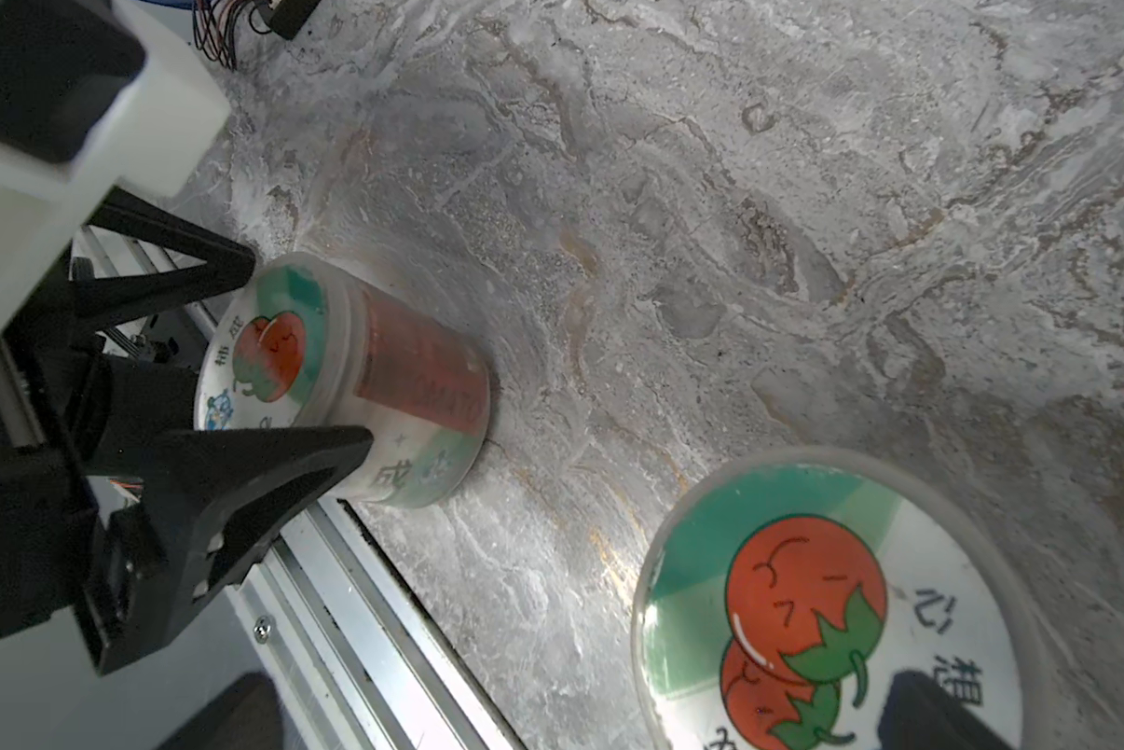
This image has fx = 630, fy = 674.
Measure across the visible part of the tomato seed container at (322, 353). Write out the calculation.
Actual size ≈ 11.0 cm
Edge pixels: (221, 325), (478, 450)
Size in the image = √((478 - 221)² + (450 - 325)²) = 286 px
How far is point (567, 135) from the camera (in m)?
0.300
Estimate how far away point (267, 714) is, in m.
0.091
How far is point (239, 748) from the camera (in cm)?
8.4
